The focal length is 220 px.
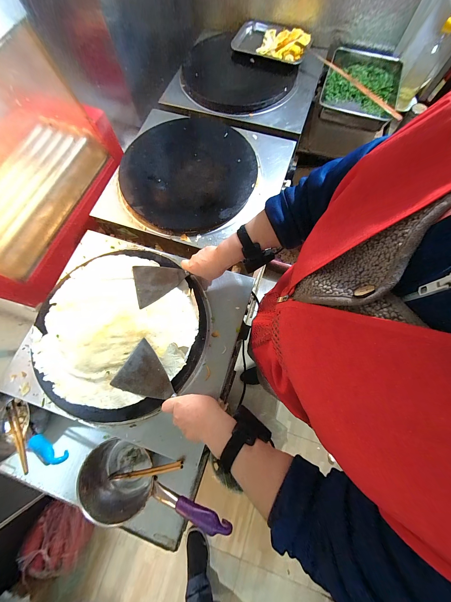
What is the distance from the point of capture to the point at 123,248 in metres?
0.586

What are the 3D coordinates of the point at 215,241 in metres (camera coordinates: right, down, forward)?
(-0.027, -0.159, 0.585)

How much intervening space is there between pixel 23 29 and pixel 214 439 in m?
0.859

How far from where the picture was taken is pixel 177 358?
1.543ft

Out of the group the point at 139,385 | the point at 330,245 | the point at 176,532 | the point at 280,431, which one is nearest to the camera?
the point at 330,245

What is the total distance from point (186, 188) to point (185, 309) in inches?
13.65

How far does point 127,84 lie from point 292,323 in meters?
1.005

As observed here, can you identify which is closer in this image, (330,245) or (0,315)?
(330,245)

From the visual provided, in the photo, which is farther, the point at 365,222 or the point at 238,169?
the point at 238,169

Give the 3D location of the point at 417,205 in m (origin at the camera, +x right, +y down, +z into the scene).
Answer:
(0.160, -0.080, 0.181)

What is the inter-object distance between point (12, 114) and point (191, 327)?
78.3 centimetres

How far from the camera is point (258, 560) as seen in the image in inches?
40.15

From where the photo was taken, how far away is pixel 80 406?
0.436 metres

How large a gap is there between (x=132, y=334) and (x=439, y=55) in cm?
123.7

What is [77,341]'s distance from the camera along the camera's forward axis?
0.471 meters

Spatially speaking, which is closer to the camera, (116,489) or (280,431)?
(116,489)

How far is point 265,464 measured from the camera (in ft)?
0.988

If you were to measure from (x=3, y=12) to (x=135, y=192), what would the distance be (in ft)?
1.145

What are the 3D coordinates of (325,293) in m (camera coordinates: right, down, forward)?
(0.101, -0.008, 0.218)

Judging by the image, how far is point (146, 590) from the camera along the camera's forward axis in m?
1.017

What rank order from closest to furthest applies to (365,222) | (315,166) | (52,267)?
(365,222)
(52,267)
(315,166)

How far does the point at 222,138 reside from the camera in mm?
660

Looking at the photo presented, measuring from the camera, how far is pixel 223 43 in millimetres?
740
